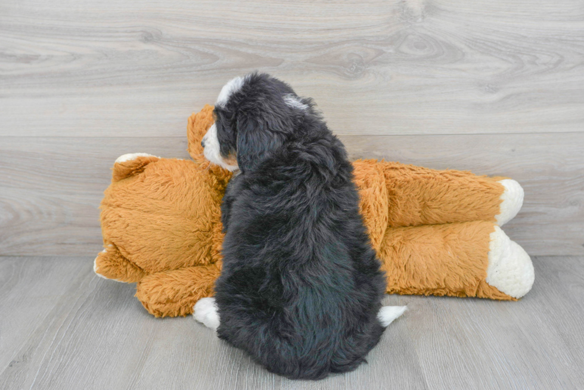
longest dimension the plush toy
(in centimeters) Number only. 48
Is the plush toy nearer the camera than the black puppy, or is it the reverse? black puppy
